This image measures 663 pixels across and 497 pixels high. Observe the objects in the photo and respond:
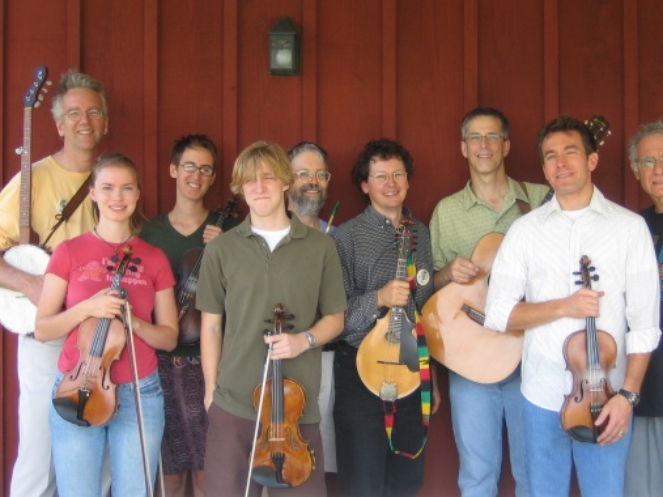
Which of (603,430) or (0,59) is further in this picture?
(0,59)

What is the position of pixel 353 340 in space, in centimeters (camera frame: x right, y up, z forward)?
(10, -43, 358)

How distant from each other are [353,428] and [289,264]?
0.90 metres

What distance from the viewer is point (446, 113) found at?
435cm

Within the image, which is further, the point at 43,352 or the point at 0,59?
the point at 0,59

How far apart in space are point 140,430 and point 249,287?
2.30ft

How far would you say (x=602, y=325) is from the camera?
9.80ft

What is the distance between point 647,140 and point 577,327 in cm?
107

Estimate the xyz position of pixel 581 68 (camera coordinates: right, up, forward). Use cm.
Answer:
(142, 102, 436)

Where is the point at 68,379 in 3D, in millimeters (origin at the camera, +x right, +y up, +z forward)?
(-997, -498, 2946)

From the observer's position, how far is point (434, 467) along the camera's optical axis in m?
4.25

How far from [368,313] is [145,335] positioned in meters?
0.99

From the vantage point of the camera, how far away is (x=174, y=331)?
10.7 feet

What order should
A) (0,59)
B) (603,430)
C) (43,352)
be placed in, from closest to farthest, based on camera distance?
(603,430) < (43,352) < (0,59)

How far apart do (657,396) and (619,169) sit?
60.5 inches

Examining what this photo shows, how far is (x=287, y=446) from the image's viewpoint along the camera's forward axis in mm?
2879

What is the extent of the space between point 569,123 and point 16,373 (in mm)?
3064

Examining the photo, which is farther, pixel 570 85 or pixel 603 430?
pixel 570 85

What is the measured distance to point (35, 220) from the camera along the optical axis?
362 centimetres

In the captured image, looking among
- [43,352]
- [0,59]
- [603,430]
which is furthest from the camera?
[0,59]

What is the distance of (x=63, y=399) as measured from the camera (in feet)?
9.56

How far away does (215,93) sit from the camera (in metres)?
4.29

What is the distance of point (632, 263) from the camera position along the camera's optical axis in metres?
2.98
